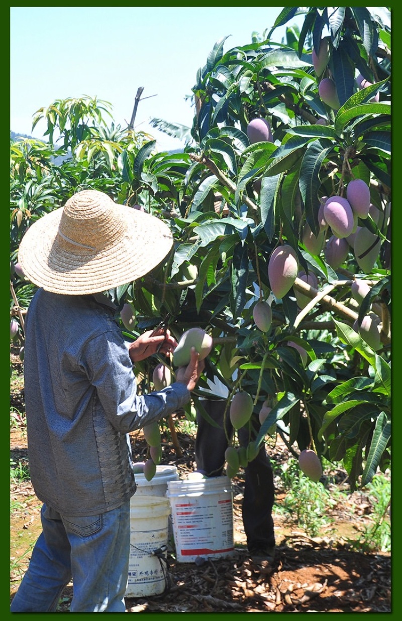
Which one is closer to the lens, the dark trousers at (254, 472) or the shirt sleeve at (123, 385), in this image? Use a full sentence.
Of the dark trousers at (254, 472) and the shirt sleeve at (123, 385), the lower depth value goes to the shirt sleeve.
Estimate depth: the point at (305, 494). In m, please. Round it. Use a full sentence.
In this image, the depth of the point at (305, 494) is roughly 4.92m.
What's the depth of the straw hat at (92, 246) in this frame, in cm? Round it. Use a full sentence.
The straw hat at (92, 246) has a depth from the camera of 293cm.
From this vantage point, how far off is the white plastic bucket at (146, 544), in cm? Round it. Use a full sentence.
The camera sees the white plastic bucket at (146, 544) at a depth of 389cm.
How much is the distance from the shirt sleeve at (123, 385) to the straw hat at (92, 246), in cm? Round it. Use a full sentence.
Taking depth into account, the shirt sleeve at (123, 385) and the straw hat at (92, 246) are 41cm apart.
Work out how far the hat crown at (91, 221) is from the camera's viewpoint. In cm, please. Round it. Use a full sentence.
The hat crown at (91, 221) appears at a camera distance of 291cm.
